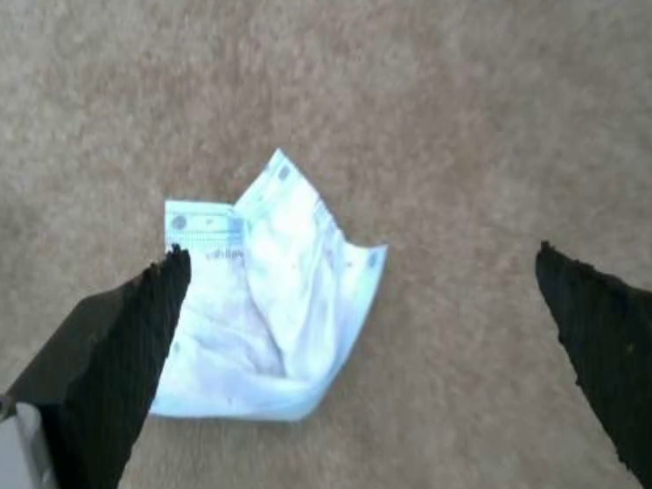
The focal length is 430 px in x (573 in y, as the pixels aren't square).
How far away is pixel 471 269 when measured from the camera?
263 millimetres

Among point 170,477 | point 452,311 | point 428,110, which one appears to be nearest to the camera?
point 170,477

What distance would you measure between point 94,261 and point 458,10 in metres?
0.298

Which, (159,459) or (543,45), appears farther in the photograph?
(543,45)

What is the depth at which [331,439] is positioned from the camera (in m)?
0.220

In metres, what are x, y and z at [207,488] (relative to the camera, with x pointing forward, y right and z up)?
(0.206, -0.058, -0.089)

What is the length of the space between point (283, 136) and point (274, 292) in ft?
0.300

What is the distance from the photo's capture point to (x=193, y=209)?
0.244 meters

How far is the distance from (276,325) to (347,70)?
15.9cm

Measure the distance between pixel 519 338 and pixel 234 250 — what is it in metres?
0.171

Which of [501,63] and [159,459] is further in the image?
[501,63]

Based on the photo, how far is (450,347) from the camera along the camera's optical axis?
0.801 feet

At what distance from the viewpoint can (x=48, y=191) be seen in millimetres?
253

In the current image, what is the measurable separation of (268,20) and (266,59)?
28 mm

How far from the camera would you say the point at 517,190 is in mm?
289

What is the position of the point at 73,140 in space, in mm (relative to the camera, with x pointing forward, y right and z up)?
(266, -155, 48)

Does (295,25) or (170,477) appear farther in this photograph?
(295,25)

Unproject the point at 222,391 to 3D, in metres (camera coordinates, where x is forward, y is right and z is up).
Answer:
(0.212, -0.051, -0.055)

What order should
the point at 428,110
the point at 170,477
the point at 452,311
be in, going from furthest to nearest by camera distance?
1. the point at 428,110
2. the point at 452,311
3. the point at 170,477

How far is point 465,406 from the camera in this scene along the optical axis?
0.765ft

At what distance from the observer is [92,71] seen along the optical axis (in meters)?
0.286

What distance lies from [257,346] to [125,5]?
0.217m

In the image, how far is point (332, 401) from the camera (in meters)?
0.226
